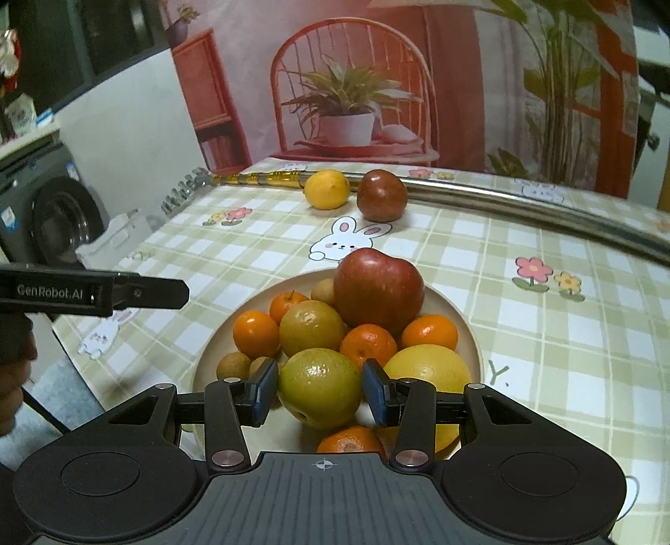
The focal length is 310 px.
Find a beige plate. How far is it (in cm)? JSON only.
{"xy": [462, 325], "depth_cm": 19.8}
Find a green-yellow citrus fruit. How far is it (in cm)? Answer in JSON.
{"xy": [320, 387], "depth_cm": 13.5}
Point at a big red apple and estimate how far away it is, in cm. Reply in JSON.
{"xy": [377, 289], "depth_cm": 20.2}
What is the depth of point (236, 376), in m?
0.208
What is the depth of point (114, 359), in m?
0.279
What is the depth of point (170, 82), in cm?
103.1
